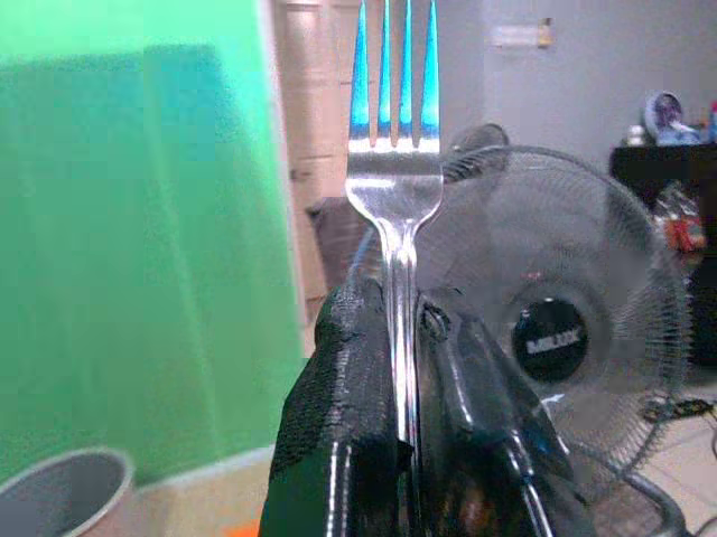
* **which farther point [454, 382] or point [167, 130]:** Point [167, 130].
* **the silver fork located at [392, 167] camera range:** 114 millimeters.
